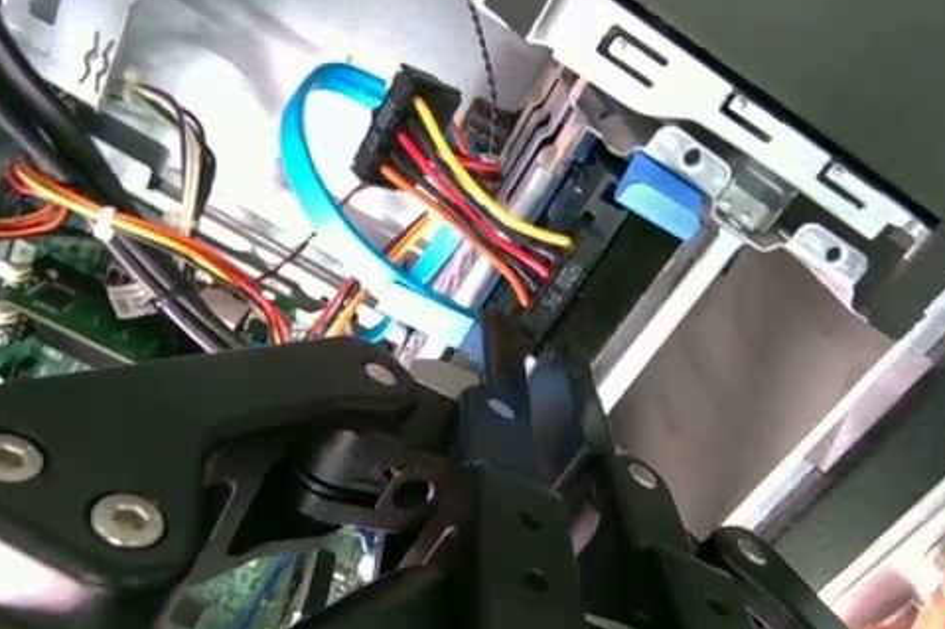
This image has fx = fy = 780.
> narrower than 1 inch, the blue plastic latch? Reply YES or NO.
YES
